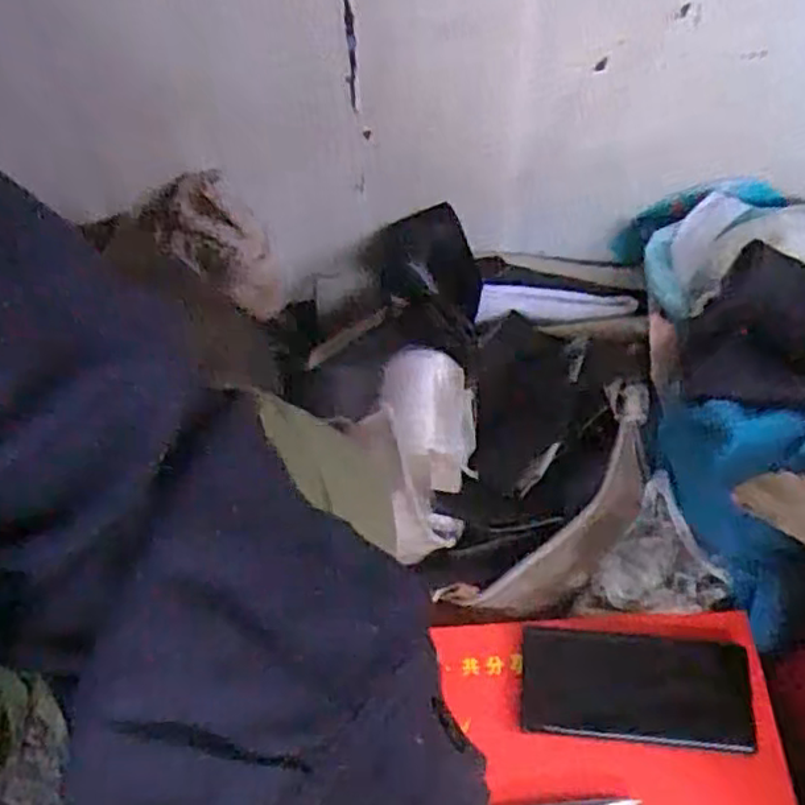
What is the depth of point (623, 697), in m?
0.588
